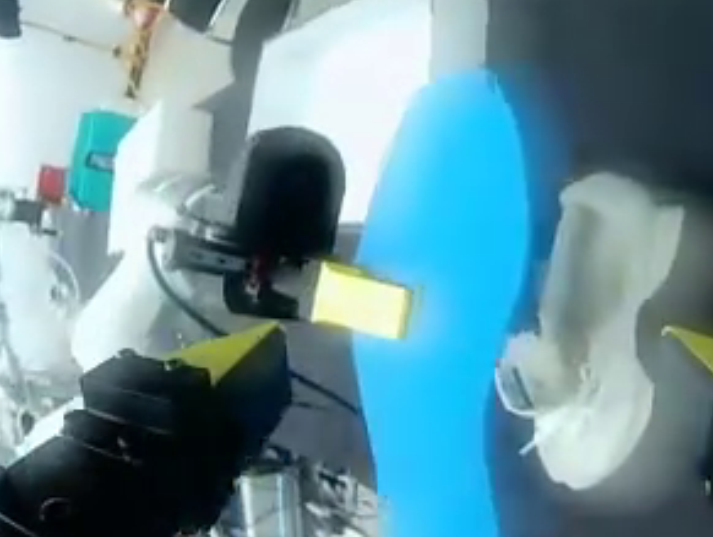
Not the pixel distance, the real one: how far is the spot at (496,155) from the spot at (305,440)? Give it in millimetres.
724 millimeters
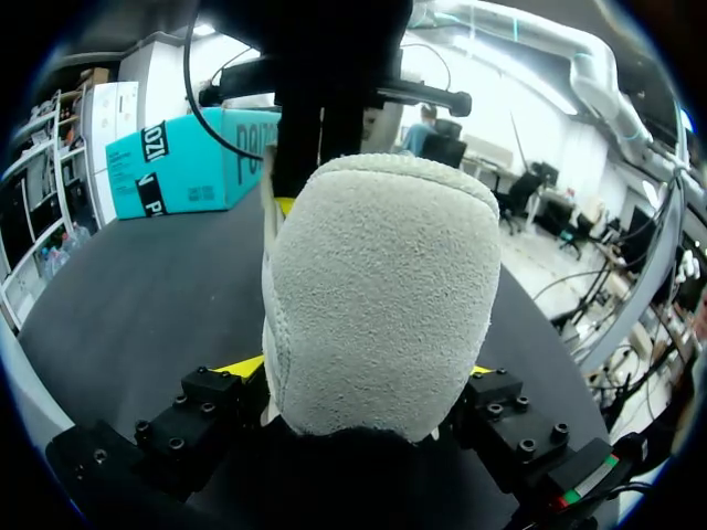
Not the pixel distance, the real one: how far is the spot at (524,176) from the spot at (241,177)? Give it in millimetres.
3132 millimeters
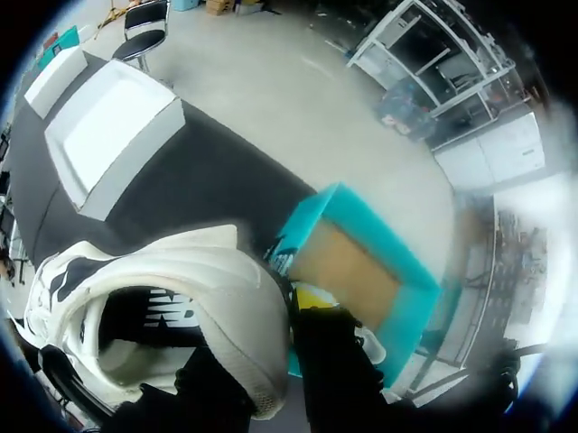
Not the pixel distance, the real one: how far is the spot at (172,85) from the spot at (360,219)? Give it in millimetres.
1705 millimeters
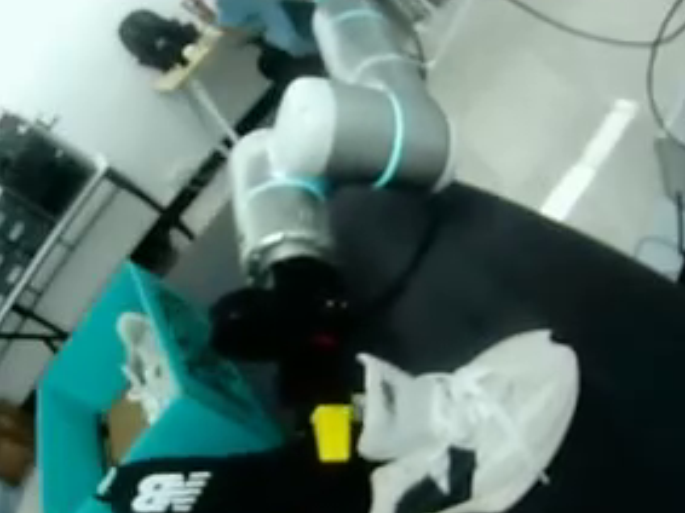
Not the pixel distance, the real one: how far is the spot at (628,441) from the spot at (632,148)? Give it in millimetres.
1414 millimeters
